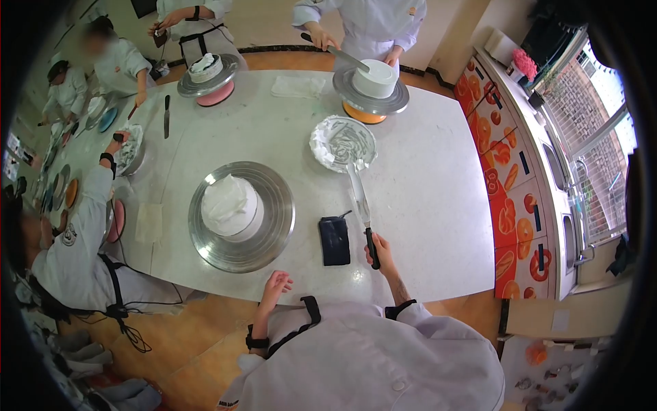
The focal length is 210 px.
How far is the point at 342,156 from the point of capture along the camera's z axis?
29.20 inches

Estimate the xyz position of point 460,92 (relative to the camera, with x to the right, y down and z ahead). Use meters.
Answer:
(1.759, -1.383, 1.975)

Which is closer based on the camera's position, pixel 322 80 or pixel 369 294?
pixel 369 294

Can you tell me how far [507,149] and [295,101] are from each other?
6.248ft

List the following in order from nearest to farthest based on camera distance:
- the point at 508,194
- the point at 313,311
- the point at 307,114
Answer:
the point at 313,311 → the point at 307,114 → the point at 508,194

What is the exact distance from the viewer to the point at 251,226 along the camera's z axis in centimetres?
46.2

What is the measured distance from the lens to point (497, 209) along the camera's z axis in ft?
5.058

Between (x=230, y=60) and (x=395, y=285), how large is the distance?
3.488ft

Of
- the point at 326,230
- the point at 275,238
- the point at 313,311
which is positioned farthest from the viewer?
the point at 326,230

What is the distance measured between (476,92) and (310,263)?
2.447m

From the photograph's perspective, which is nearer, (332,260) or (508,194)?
(332,260)

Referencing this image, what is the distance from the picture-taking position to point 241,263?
1.569 feet

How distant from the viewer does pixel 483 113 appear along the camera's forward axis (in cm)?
162.6

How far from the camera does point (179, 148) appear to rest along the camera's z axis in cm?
72.0

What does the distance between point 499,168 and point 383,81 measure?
1.709 meters

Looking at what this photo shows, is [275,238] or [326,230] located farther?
[326,230]

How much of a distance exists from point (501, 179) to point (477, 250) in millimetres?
1372

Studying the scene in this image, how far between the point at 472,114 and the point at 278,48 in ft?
8.666

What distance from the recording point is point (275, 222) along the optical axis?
511 mm

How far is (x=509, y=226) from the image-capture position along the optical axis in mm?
1346

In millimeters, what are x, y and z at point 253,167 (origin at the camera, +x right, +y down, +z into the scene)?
(-191, -93, 553)

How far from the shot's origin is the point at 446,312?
1.429 meters

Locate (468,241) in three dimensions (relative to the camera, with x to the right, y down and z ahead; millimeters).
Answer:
(584, 159, 683)
